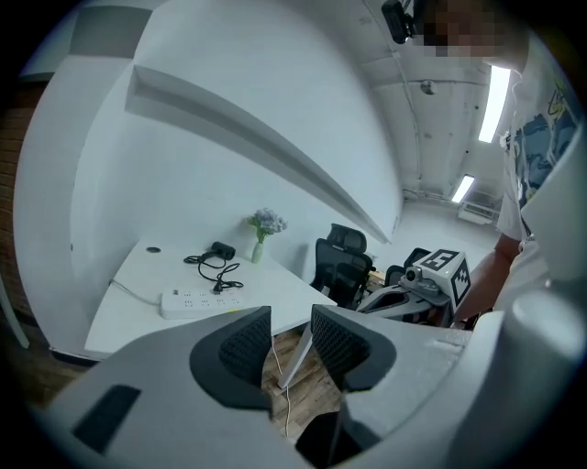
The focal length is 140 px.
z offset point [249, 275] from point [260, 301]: 17.1 cm.
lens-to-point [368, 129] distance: 142.1 cm.
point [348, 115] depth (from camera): 109.2 cm.
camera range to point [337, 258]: 110.7 cm.
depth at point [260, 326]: 8.9 cm.
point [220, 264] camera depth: 63.5 cm.
